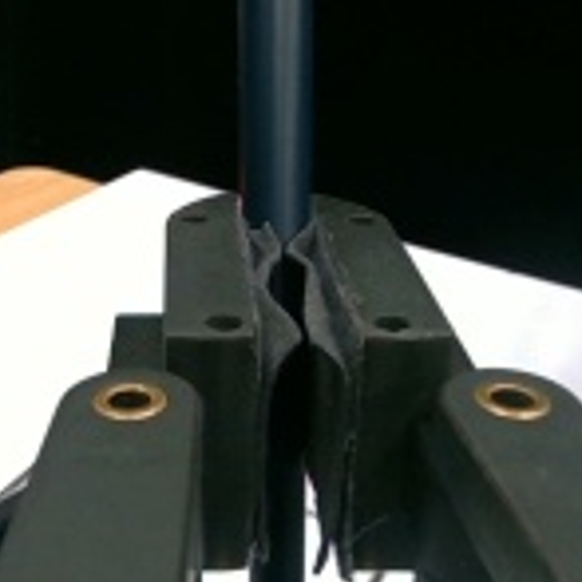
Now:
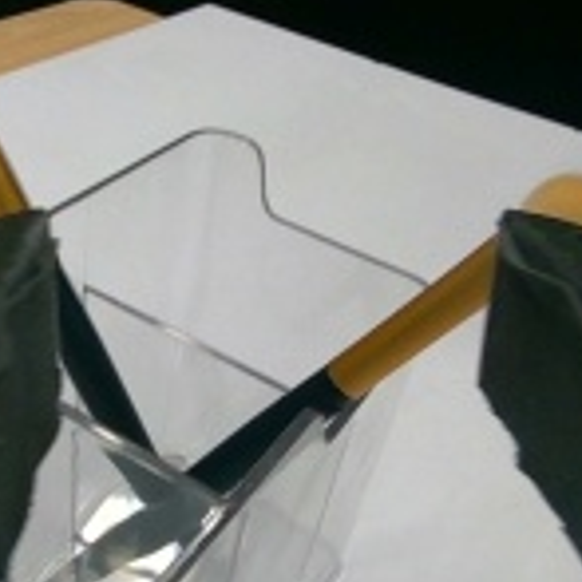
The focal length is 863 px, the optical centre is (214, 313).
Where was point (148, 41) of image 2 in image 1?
[78, 213]
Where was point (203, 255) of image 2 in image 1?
hidden
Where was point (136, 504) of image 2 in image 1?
out of view
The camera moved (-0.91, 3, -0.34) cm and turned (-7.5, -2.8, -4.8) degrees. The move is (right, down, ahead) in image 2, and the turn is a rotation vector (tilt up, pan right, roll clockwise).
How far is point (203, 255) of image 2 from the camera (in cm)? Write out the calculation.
Match in image 1: hidden, so can't triangulate
Depth by eye ≈ 19.6 cm
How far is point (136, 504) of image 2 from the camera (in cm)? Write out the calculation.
Match in image 1: out of view, so can't triangulate
Depth by eye ≈ 11.8 cm
